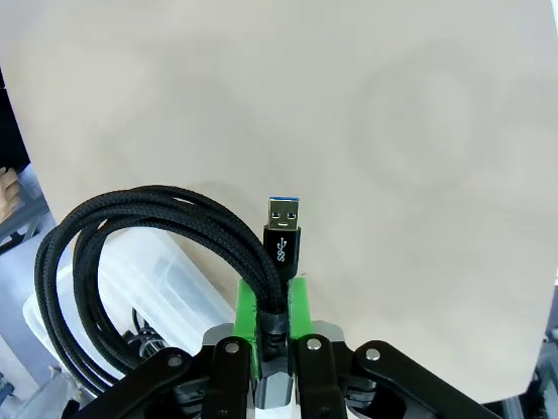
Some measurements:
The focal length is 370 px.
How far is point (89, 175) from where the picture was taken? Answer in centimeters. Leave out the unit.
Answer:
38.4
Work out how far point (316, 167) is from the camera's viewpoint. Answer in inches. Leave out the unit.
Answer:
13.0
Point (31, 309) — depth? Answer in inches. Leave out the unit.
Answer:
13.7
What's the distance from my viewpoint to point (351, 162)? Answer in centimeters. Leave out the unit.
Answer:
32.1
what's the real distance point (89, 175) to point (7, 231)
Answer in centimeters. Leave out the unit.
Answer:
141.0
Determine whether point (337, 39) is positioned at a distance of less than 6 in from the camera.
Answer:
No
